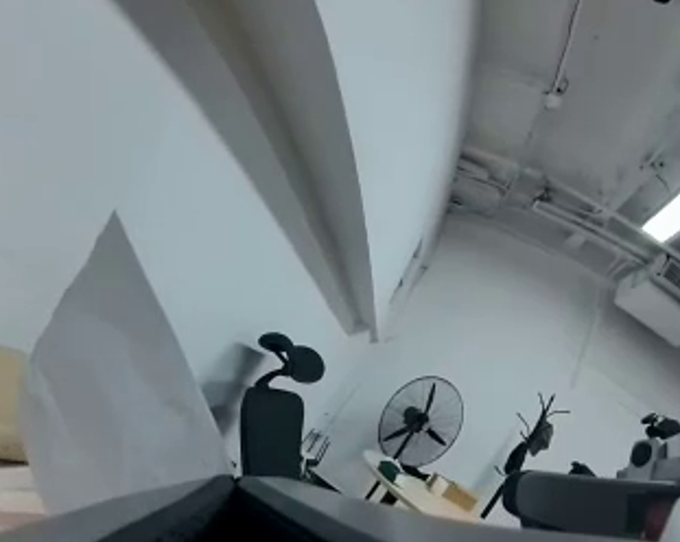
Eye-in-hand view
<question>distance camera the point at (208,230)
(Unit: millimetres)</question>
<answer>Around 650 mm.</answer>
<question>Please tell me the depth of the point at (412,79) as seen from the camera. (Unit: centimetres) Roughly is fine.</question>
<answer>Depth: 97 cm.</answer>
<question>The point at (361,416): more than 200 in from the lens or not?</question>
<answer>no</answer>
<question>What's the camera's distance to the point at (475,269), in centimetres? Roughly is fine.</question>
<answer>It's 382 cm away.</answer>
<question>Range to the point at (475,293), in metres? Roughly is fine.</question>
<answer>The point at (475,293) sits about 3.69 m away.</answer>
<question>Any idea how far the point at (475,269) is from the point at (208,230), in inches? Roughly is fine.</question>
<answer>approx 143 in</answer>
